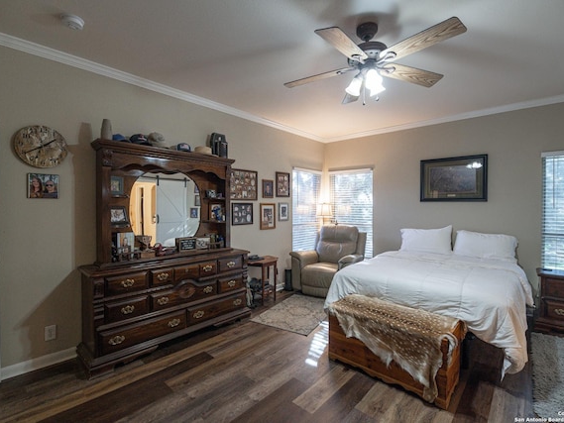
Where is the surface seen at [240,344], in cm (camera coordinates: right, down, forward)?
(-43, 137, 295)

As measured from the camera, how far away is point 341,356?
8.38 ft

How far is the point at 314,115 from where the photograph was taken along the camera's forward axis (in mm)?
4218

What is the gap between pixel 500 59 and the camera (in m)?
2.61

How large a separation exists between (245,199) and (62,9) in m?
2.74

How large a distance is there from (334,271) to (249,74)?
2.90 metres

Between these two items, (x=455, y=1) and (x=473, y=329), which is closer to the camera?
(x=455, y=1)

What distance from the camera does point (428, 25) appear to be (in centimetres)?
213

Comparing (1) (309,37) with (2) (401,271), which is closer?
(1) (309,37)

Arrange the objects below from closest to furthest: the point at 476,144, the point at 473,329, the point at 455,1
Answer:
the point at 455,1, the point at 473,329, the point at 476,144

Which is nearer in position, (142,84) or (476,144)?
(142,84)

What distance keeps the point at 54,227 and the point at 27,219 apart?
195mm

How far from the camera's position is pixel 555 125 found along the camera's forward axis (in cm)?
355

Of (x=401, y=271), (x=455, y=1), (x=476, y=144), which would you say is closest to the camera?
(x=455, y=1)

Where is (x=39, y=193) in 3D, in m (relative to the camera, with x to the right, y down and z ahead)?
(-2.11, -0.16, 2.49)

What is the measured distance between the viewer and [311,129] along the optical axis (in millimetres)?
4999

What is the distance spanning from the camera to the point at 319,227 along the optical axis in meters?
5.76

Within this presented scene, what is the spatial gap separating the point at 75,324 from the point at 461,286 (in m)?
3.48

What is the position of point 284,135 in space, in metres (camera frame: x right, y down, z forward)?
(0.05, -1.30, 4.86)

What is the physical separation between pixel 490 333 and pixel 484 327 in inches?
2.2

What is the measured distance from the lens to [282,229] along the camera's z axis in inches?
192

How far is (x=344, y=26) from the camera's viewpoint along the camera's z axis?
85.2 inches

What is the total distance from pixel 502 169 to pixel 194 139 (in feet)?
13.6
